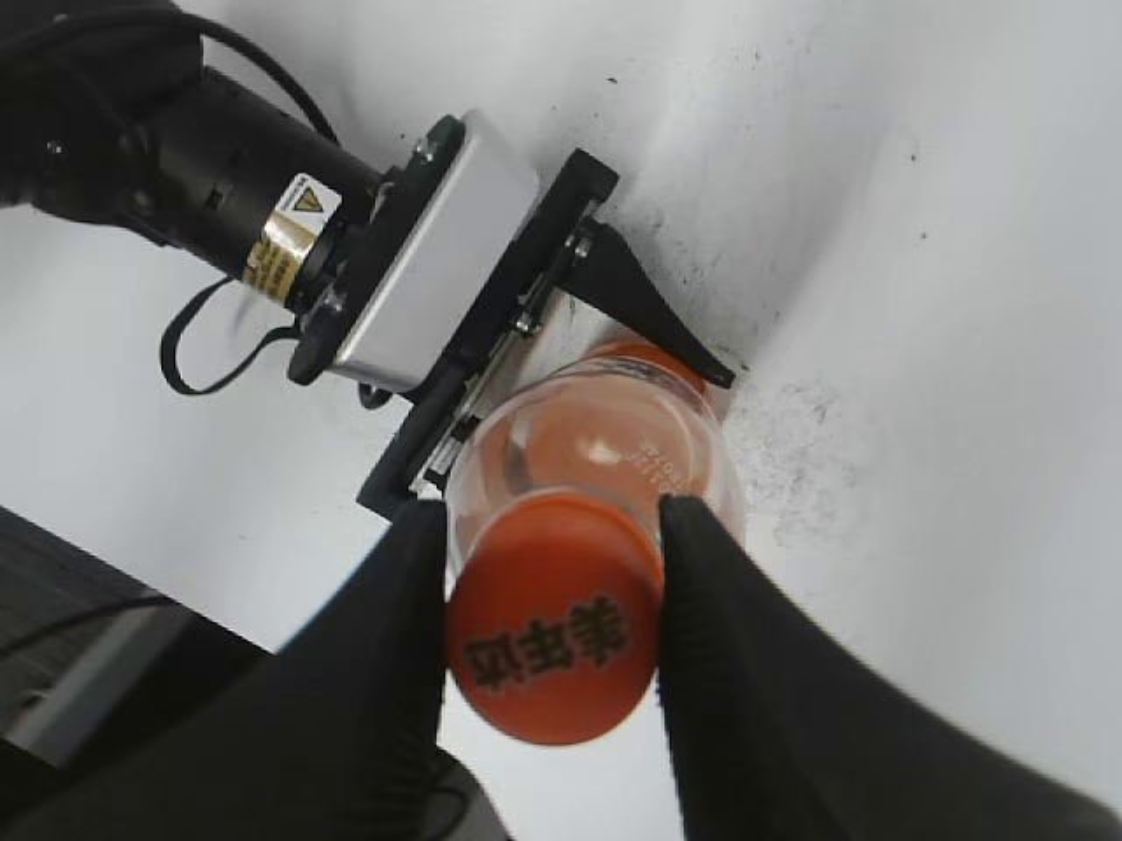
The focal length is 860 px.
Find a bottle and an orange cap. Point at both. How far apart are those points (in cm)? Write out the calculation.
Bottle: pixel (519, 635), depth ≈ 10.7 cm
Orange cap: pixel (554, 603), depth ≈ 10.7 cm
Difference in the image plane ≈ 0.6 cm
Depth difference = 10.7 − 10.7 = 0.0 cm
Straight-line distance = √(difference in the image plane² + depth difference²) = √(0.6² + 0.0²) = 0.6 cm
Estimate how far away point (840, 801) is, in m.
0.058
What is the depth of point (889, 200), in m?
0.324
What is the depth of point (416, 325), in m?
0.207
